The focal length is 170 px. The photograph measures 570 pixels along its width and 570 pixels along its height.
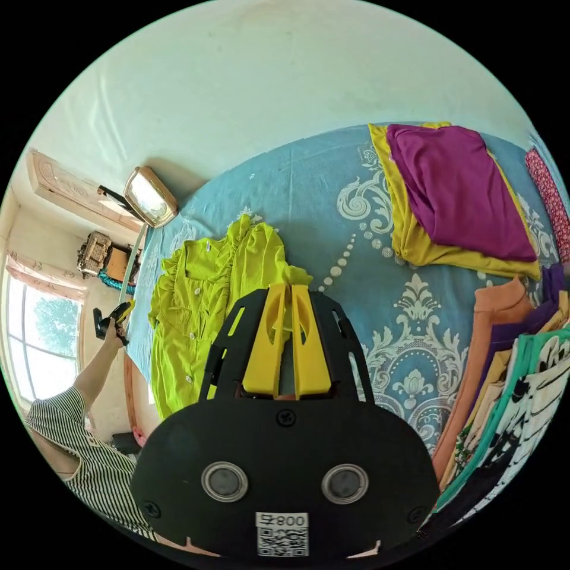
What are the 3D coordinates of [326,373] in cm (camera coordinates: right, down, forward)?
(1.7, 3.5, 6.4)

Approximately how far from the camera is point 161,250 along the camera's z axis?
24.91 inches

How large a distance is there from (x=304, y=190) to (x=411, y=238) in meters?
0.229

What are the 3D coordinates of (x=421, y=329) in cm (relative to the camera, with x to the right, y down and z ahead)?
(17.3, 5.0, 16.9)

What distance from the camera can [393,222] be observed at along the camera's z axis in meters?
0.214

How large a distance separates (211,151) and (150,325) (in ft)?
2.301

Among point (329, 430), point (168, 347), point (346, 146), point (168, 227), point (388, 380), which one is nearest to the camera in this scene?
point (329, 430)

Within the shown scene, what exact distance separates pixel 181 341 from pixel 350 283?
1.457ft

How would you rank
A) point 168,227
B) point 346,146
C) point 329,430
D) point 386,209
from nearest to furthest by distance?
point 329,430, point 386,209, point 346,146, point 168,227

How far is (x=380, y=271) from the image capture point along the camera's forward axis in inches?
8.34

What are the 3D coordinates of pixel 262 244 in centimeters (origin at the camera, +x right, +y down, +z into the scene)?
(-4.6, -8.7, 30.8)

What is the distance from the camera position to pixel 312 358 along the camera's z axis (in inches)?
2.74

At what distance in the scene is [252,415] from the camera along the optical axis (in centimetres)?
4.5

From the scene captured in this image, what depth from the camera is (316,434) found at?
40 mm

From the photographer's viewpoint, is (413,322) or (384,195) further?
(384,195)

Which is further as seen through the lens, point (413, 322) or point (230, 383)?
point (413, 322)

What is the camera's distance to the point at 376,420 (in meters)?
0.041

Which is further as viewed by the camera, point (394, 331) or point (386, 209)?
point (386, 209)

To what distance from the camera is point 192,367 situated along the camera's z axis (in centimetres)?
34.5

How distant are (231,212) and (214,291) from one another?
8.75 inches

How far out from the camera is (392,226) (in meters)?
0.214

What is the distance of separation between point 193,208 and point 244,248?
41.6 cm

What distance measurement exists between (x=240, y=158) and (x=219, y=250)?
1.210 ft
